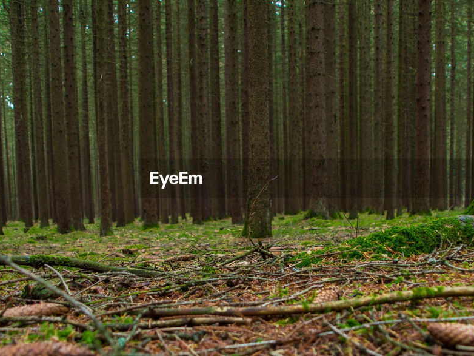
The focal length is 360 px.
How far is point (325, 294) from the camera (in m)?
2.407
